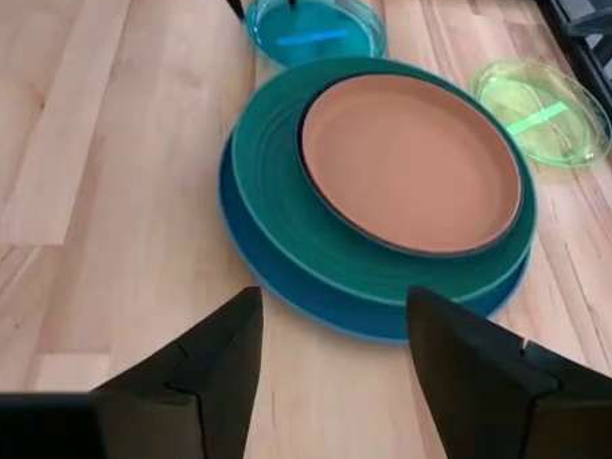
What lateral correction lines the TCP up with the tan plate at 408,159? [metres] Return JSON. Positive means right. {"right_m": 0.081}
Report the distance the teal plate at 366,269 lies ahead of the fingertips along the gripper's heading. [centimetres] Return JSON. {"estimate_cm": 17.1}
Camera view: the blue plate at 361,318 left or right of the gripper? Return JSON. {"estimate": "right"}
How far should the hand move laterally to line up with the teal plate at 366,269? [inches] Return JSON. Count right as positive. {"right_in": 1.4}
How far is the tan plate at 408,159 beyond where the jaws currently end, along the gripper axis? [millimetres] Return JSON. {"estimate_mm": 268}
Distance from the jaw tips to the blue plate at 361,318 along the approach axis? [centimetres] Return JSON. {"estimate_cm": 16.0}
